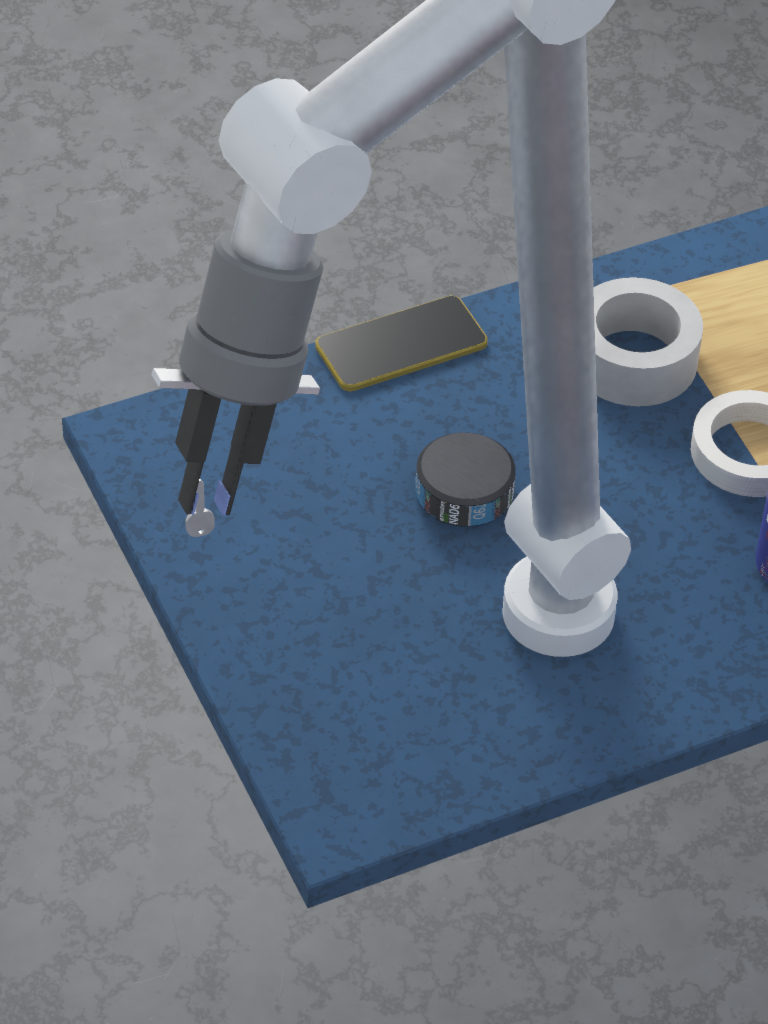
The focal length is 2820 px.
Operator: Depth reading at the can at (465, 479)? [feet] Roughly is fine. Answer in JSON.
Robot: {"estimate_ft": 8}
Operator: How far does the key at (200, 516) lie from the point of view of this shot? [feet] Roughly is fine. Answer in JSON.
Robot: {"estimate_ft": 6}
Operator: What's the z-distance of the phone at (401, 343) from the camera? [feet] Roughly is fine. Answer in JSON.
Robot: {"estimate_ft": 8}
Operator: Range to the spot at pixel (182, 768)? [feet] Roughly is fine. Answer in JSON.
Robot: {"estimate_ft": 10}
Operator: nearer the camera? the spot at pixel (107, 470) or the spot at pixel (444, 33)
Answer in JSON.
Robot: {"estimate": "spot at pixel (444, 33)"}
